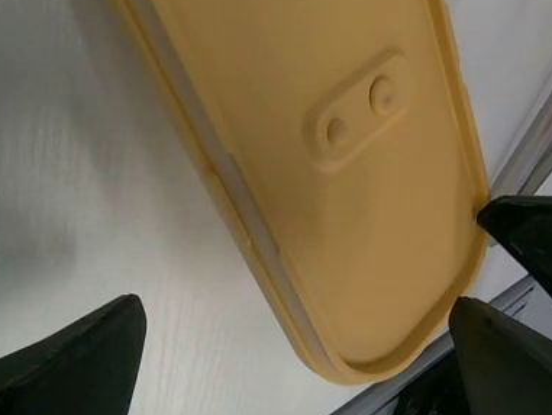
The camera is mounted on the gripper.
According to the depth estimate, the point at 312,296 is 6.6 in from the camera.
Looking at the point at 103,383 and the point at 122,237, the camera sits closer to the point at 103,383.
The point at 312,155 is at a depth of 6.3 in.
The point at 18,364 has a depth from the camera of 3.8 in.
